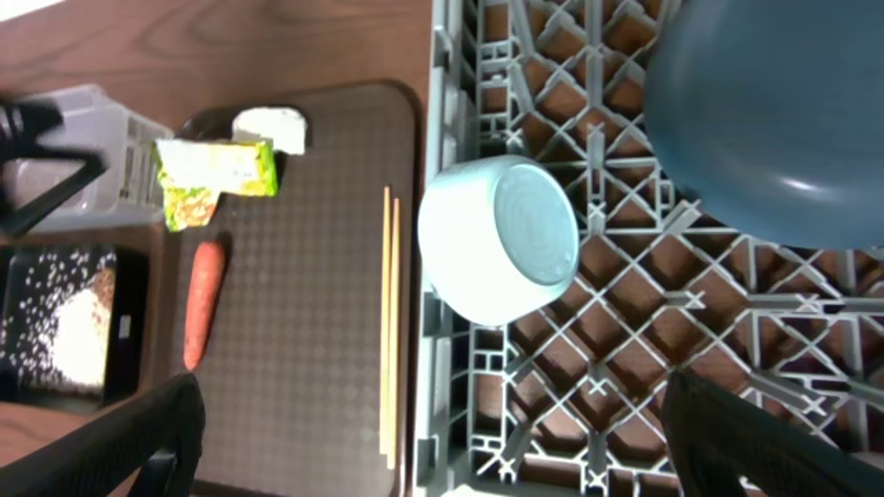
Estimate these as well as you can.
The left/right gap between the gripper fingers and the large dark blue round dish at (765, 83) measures 18.0 centimetres right.
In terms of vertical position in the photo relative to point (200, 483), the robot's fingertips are further up.
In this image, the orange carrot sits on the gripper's left.
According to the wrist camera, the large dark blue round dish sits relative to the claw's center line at 5.1 centimetres up.
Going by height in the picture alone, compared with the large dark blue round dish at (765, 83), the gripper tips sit lower.
